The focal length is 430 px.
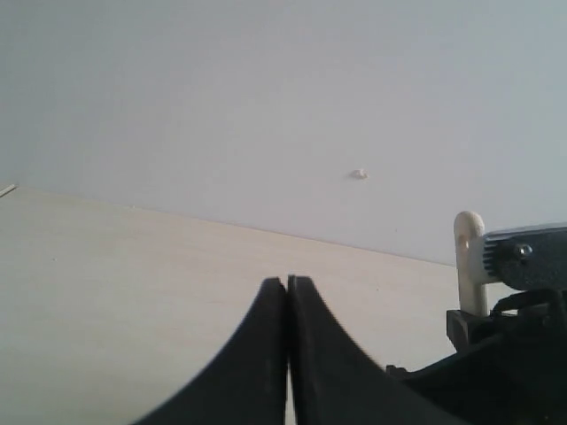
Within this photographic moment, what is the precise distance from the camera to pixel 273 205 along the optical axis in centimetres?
68.0

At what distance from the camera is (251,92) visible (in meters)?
0.603

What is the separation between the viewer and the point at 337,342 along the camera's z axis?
8.3 centimetres

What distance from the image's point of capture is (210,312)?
477 millimetres

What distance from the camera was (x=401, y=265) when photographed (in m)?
0.690

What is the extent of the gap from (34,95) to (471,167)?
63.4cm

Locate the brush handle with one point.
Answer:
(467, 258)

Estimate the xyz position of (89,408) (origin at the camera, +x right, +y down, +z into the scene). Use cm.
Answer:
(-14.8, 16.7, 34.1)

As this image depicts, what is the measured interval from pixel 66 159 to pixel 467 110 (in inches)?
22.90

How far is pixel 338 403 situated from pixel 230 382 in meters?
0.018

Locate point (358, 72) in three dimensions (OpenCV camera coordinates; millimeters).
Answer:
(104, -165, 597)

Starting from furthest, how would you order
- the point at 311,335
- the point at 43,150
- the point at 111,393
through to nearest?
the point at 43,150
the point at 111,393
the point at 311,335

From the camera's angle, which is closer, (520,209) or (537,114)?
(537,114)

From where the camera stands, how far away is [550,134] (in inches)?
25.50

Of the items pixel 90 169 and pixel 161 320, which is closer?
pixel 161 320

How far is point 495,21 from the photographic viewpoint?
57.5cm

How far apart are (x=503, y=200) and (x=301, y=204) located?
0.318 m

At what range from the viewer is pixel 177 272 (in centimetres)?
54.0
